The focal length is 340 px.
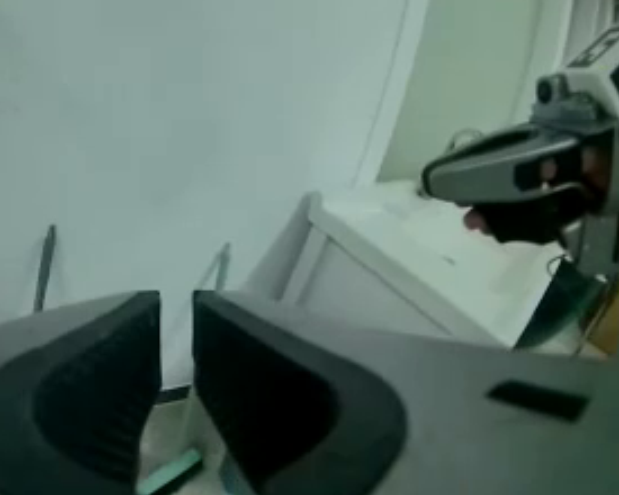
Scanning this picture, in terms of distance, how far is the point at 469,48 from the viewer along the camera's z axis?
1.26 meters

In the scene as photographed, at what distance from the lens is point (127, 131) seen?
0.49 metres

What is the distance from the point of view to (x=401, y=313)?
79.6 cm

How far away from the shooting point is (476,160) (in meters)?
0.25

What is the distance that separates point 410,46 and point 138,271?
34.43 inches

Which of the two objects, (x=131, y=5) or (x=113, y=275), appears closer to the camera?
(x=131, y=5)

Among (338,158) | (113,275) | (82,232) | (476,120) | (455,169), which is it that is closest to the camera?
(455,169)

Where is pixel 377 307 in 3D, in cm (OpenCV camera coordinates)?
(15.2, 13.4, 84.2)

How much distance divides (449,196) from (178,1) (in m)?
0.47

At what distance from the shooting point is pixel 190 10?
42.5 cm

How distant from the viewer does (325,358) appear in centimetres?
8.1

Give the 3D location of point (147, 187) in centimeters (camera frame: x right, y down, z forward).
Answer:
(-29.6, -10.0, 58.2)

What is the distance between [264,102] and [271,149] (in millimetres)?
113

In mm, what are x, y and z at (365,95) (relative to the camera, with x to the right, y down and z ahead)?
(156, -356, 813)

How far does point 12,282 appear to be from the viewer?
0.52m

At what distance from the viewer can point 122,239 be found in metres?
0.62

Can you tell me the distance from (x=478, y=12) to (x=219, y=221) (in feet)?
4.30

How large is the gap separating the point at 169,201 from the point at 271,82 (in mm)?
315

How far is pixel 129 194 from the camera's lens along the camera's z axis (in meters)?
0.57

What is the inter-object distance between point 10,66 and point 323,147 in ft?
2.25

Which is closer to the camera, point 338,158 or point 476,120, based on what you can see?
point 338,158

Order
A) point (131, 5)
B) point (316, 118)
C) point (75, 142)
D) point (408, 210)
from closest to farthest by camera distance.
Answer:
1. point (131, 5)
2. point (75, 142)
3. point (316, 118)
4. point (408, 210)

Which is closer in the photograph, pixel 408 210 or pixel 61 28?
pixel 61 28
